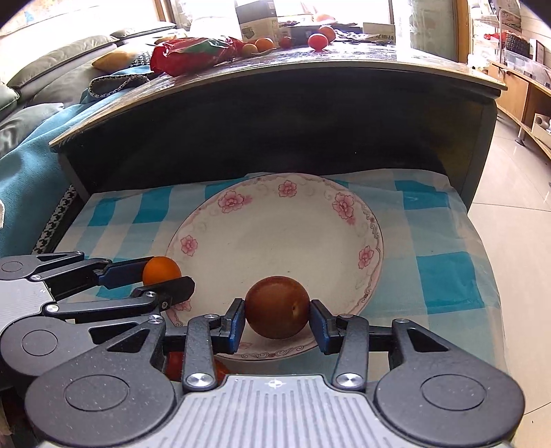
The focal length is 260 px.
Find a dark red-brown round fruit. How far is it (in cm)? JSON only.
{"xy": [277, 307], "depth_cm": 12.4}
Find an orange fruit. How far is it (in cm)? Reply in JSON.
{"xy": [161, 270], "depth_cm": 16.4}
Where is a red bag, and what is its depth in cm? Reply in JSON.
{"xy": [196, 55], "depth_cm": 24.4}
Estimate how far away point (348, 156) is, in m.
0.256
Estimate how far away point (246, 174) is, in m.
0.293
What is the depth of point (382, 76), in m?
0.175
